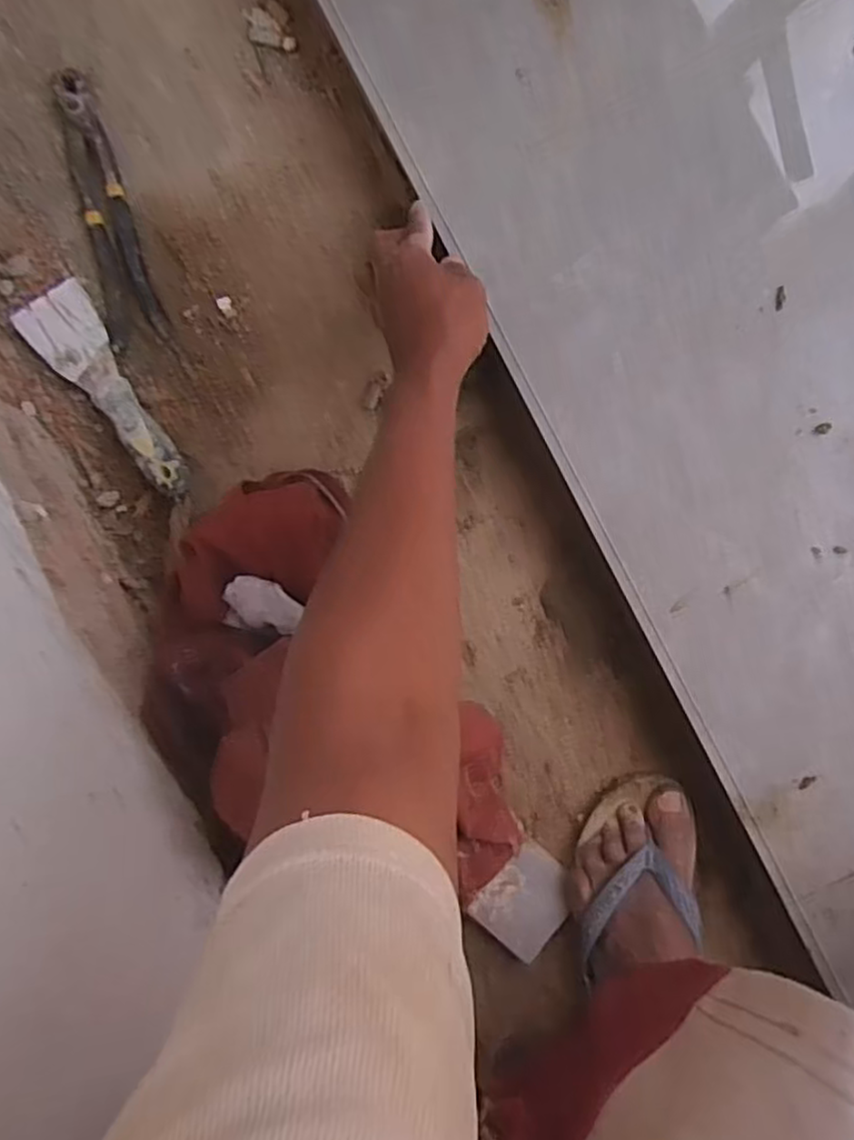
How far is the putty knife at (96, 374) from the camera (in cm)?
58.6
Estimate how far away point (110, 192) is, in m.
0.577
